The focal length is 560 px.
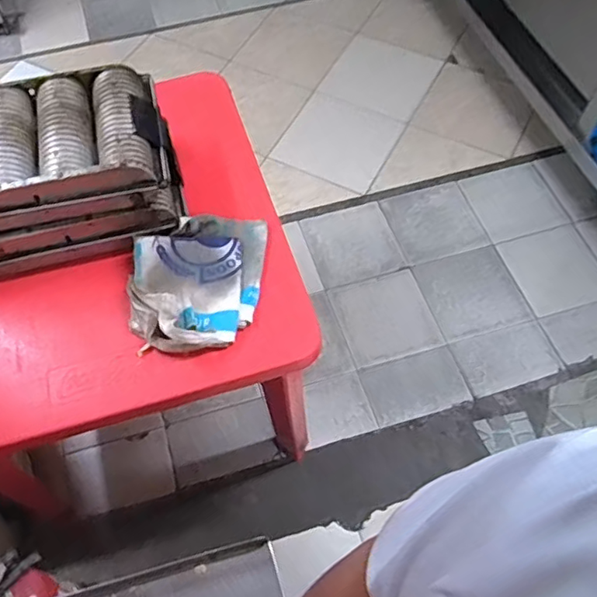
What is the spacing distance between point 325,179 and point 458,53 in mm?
971

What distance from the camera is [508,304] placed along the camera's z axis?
184.6cm

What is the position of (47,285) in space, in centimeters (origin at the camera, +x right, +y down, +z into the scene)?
(-46.5, -2.4, 101.7)

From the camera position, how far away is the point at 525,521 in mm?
233

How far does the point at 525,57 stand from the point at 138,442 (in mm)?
1917

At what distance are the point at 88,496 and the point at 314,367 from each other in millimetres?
730

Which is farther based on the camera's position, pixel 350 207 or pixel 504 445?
pixel 350 207

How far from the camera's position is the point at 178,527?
1463mm

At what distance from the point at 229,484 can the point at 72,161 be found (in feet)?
3.154

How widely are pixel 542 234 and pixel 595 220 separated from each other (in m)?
0.186

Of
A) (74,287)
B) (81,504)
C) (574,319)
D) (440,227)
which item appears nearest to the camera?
(74,287)

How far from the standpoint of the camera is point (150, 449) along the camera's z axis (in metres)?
1.541

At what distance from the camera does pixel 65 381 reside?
917 millimetres

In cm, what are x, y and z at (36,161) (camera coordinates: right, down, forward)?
(-44.3, -23.1, 93.8)

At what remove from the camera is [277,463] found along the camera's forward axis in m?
1.522

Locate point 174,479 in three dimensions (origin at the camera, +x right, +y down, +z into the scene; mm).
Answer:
(-343, 499, 1504)

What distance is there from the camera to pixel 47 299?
1.001m

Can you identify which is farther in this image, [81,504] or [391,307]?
[391,307]

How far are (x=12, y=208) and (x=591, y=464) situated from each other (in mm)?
936

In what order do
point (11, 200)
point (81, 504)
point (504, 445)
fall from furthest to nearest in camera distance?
point (504, 445) > point (81, 504) > point (11, 200)

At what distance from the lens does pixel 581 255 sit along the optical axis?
1.956m

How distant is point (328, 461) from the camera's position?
60.34 inches

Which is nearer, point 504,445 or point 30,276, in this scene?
point 30,276
